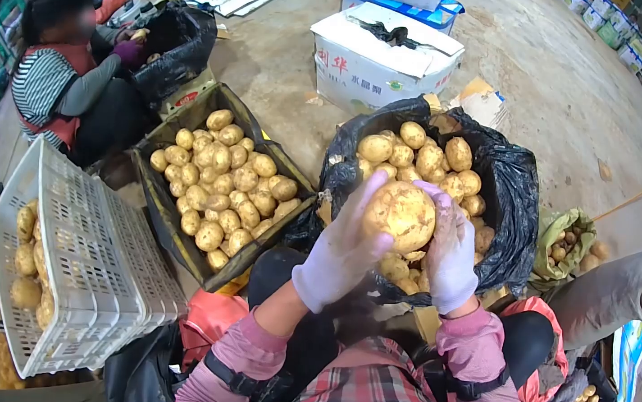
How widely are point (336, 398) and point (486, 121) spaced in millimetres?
693

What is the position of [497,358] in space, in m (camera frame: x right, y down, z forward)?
(0.216, 0.196, 0.253)

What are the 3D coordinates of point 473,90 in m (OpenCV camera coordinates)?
(0.403, -0.314, 0.631)

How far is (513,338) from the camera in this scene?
33.4 centimetres

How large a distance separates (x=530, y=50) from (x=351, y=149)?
1974 mm

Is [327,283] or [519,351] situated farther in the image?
[519,351]

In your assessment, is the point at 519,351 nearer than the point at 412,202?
No

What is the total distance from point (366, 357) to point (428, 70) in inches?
30.19

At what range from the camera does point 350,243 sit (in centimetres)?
28.7

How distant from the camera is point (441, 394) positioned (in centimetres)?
29.6

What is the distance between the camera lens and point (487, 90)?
2.007 ft

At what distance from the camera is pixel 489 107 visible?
607 millimetres

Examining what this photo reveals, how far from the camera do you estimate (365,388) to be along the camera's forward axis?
29.3cm

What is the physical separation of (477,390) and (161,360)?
70.5 centimetres

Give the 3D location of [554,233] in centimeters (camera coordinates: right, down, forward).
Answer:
(71.0, 8.6, 62.1)

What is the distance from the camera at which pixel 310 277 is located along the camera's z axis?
0.295m

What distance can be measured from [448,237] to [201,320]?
0.789 m

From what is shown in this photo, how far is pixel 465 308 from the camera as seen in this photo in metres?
0.266

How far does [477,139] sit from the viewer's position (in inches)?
24.45

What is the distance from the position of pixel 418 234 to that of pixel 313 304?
137 millimetres

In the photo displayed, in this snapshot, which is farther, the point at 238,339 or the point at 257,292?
the point at 257,292
